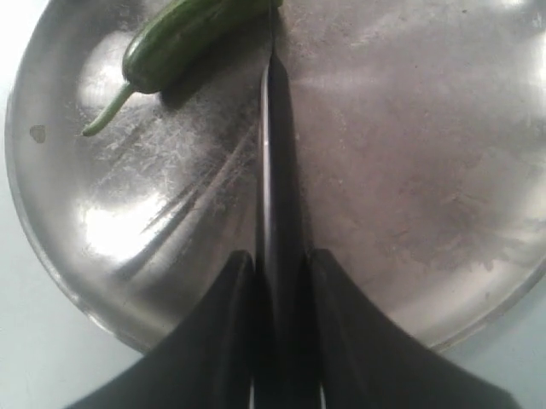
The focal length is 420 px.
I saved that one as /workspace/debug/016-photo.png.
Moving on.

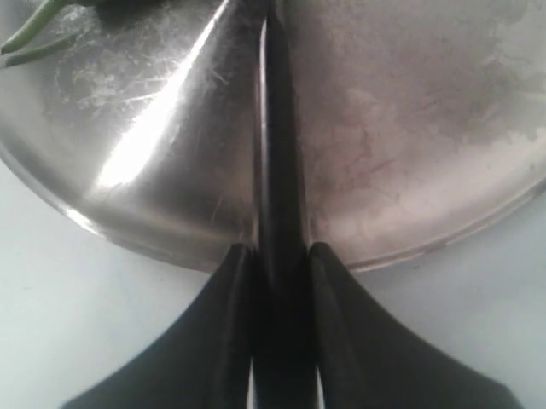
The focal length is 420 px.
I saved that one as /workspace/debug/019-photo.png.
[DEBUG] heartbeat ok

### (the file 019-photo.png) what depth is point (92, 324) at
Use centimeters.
14.4 centimeters

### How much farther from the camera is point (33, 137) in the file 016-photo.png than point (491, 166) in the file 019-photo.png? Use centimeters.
5.4 centimeters

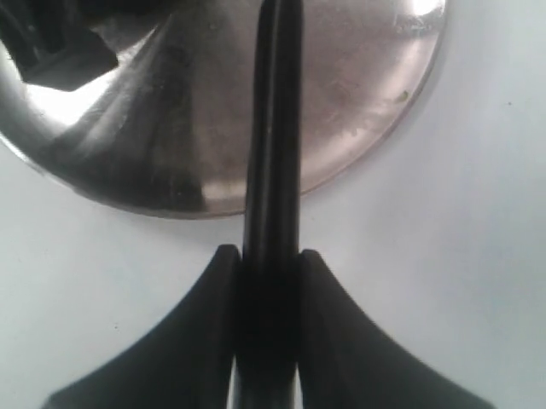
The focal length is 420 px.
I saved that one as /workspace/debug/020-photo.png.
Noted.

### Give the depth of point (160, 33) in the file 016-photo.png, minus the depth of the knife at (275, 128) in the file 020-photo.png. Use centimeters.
6.2 centimeters

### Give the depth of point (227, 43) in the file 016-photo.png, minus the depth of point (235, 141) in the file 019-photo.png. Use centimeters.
5.6 centimeters

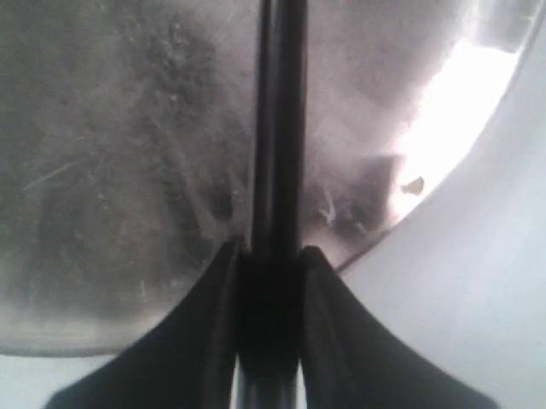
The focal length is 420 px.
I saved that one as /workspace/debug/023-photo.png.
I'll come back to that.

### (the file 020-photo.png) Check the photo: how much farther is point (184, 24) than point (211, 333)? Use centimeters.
14.0 centimeters

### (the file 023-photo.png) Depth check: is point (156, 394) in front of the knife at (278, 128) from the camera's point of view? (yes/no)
yes

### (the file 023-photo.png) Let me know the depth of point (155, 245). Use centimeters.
13.2 centimeters

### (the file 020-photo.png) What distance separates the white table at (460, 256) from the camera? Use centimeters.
21.4 centimeters

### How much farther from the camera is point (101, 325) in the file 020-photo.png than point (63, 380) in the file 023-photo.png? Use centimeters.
6.3 centimeters

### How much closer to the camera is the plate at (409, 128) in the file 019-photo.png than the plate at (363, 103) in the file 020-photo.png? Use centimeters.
7.0 centimeters

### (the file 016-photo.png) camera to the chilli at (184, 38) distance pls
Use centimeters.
18.1 centimeters

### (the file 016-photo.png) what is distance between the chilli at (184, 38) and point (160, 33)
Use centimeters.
1.0 centimeters

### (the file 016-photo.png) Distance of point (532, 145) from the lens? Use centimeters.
17.4 centimeters

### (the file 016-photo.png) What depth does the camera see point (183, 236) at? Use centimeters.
17.5 centimeters

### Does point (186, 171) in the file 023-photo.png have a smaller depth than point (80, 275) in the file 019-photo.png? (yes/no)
yes

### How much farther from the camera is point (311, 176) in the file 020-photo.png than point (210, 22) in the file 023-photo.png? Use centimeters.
9.5 centimeters

